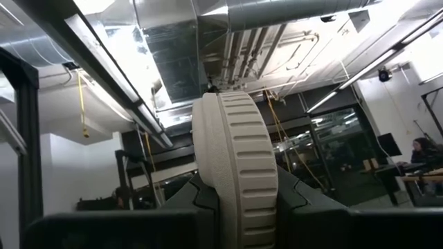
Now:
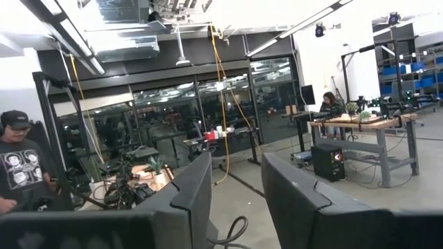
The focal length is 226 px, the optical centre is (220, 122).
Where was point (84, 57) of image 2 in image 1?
[155, 134]
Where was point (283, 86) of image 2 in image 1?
[353, 138]
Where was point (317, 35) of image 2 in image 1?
[382, 80]
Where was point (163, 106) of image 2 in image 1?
hidden
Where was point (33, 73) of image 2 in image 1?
[115, 151]
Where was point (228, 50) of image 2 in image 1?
[285, 109]
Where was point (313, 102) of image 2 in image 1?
[398, 153]
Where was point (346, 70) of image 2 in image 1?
[433, 110]
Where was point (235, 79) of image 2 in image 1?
[297, 137]
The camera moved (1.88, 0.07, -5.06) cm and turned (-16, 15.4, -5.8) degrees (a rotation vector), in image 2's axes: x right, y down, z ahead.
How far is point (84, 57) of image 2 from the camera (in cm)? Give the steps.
Same point in image 1: (155, 134)
Lens distortion: small
With the camera's turn undone = (155, 134) rotated by (16, -15.4, 5.8) degrees = (81, 56)
Disparity in x = 81 - 84 = -3 px, too small to triangulate
Depth ≈ 281.7 cm
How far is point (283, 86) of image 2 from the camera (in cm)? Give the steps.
Same point in image 1: (353, 138)
Lens distortion: small
With the camera's turn undone = (353, 138) rotated by (16, -15.4, 5.8) degrees = (283, 85)
Disparity in y = 85 - 86 = -1 px, too small to triangulate
Depth ≈ 557.7 cm
